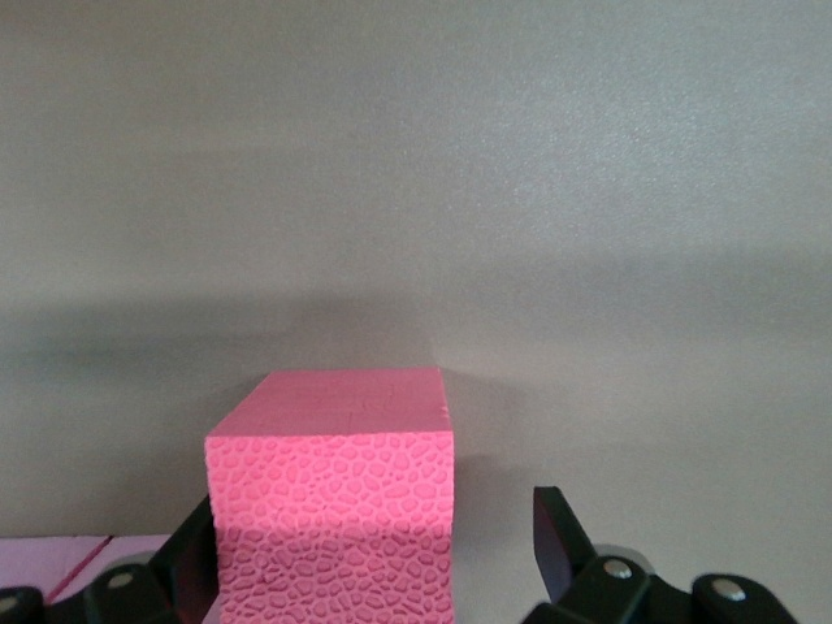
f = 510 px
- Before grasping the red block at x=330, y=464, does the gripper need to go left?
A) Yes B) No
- A
